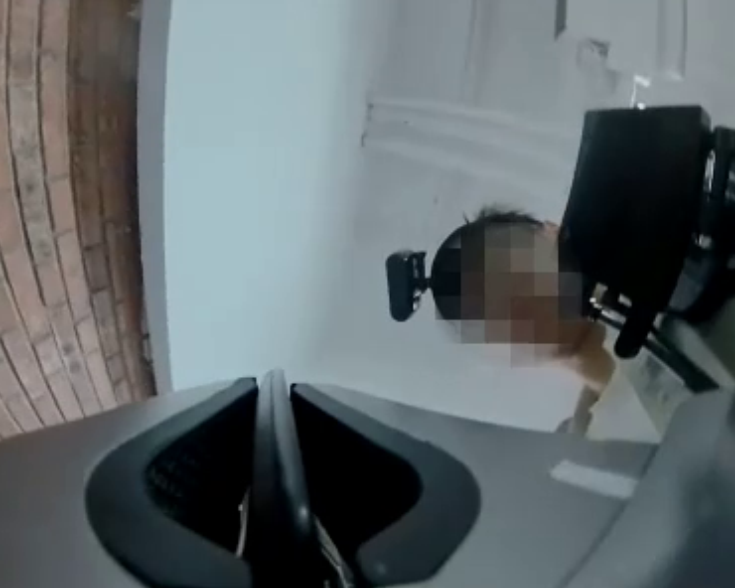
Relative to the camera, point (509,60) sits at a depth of 1.435 metres.
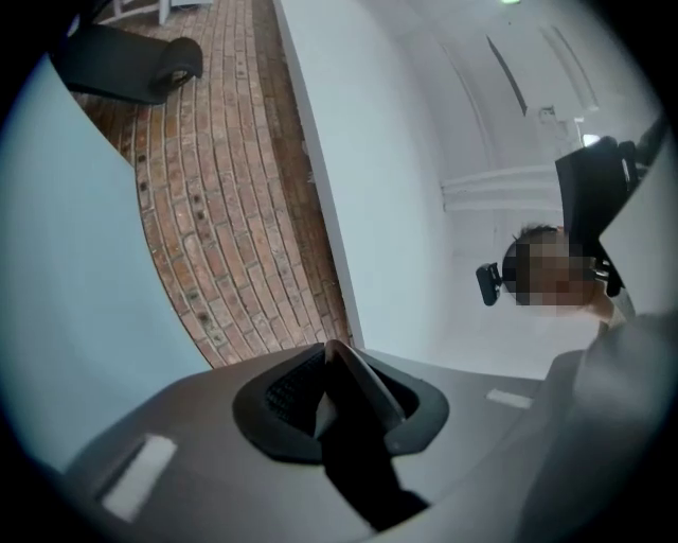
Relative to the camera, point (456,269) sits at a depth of 1.700 metres.
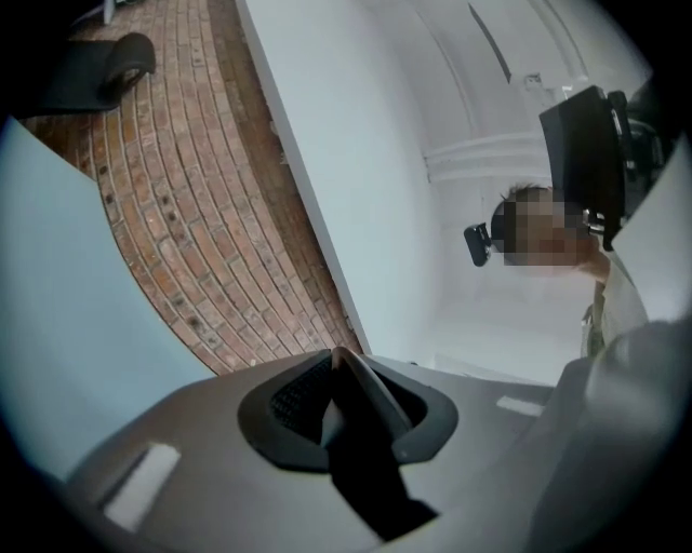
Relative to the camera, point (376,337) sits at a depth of 1.010 metres.
